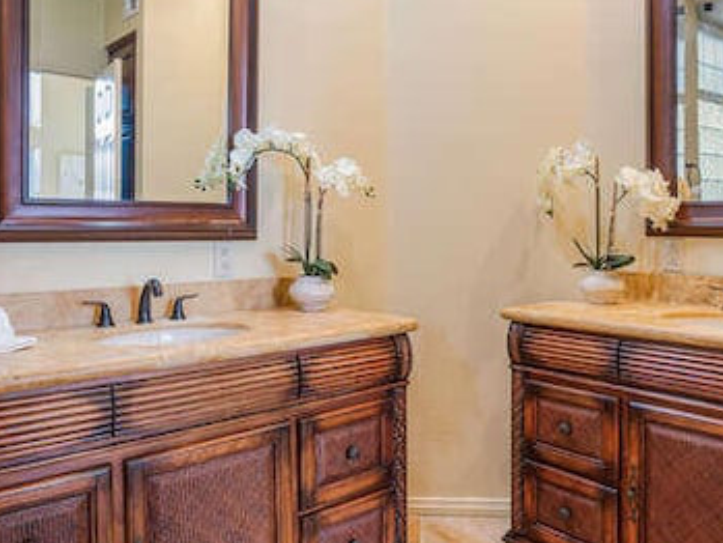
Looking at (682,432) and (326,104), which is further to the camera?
(326,104)

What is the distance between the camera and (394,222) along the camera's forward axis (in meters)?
2.77

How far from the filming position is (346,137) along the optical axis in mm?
2616

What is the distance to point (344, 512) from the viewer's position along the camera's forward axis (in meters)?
1.97

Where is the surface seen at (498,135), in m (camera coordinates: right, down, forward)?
(0.57, -0.57, 2.67)

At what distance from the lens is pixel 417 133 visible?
273cm

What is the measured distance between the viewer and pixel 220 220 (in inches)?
87.3

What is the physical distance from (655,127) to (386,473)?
158 centimetres

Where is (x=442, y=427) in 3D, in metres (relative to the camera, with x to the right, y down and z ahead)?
(0.35, 0.66, 2.81)

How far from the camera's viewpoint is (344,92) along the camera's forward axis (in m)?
2.60

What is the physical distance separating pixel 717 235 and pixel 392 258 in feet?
4.08

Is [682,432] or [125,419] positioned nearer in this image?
[125,419]

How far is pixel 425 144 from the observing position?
8.94ft

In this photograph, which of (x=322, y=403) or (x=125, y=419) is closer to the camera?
(x=125, y=419)

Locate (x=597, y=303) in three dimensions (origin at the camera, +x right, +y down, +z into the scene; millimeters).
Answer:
(850, 112, 2323)

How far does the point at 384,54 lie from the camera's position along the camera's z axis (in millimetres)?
2720

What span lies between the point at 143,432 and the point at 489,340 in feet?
5.17

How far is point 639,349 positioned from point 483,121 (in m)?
1.19

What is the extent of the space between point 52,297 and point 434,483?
1.73 meters

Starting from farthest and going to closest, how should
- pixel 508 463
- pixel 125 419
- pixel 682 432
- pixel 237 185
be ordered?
1. pixel 508 463
2. pixel 237 185
3. pixel 682 432
4. pixel 125 419

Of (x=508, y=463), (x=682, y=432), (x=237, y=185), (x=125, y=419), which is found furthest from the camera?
(x=508, y=463)

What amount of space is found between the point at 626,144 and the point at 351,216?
3.69 feet

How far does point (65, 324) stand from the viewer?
193cm
